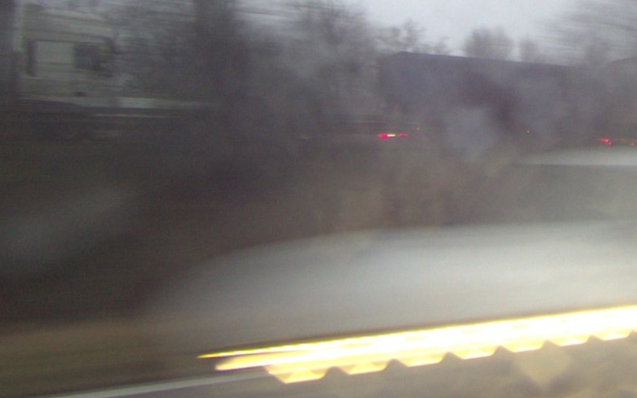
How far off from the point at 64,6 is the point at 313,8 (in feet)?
15.4

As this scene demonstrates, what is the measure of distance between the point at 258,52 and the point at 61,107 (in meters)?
3.49

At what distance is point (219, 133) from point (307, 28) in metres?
3.03

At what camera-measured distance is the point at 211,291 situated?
9561 millimetres

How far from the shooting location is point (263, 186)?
32.9ft

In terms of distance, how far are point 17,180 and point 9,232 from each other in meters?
0.62

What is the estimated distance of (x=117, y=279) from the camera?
9368 millimetres

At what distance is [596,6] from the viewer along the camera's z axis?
16.0 m

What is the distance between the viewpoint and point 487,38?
17.7 m

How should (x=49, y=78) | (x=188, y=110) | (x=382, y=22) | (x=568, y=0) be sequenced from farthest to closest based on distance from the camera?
(x=568, y=0), (x=382, y=22), (x=188, y=110), (x=49, y=78)

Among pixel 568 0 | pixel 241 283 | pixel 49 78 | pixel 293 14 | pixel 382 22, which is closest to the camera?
pixel 49 78

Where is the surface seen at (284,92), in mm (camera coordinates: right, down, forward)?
(-543, -1753, 13464)

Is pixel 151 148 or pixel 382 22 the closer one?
pixel 151 148

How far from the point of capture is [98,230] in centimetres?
981

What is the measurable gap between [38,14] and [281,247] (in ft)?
13.9

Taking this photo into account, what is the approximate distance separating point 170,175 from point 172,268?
1.86 m

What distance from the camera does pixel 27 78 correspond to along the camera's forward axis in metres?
11.0

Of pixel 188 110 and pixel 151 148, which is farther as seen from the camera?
pixel 151 148

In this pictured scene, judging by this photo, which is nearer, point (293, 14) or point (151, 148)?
point (151, 148)

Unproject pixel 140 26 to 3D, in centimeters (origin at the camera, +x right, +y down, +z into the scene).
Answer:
(-234, -225, 1099)

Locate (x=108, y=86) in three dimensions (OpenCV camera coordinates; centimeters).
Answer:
(-256, -137, 1038)

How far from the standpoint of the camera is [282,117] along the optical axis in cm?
1107

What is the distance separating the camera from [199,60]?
10.8m
